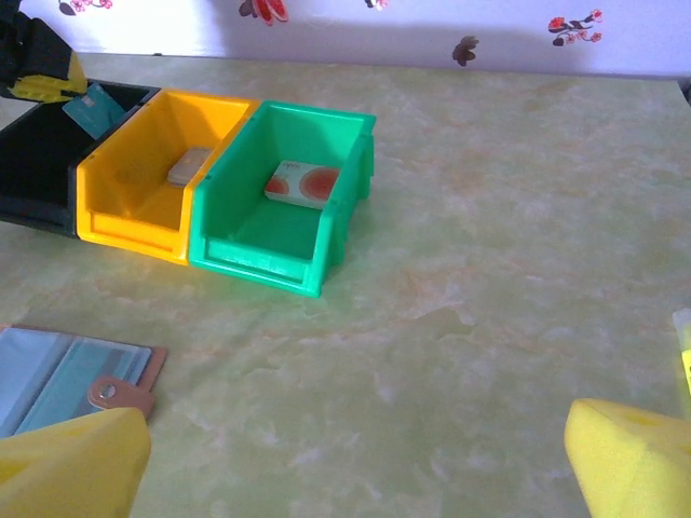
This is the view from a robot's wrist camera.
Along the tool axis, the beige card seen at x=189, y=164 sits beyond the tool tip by 40.3cm.
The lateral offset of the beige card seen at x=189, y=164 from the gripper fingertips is 18.1cm to the left.
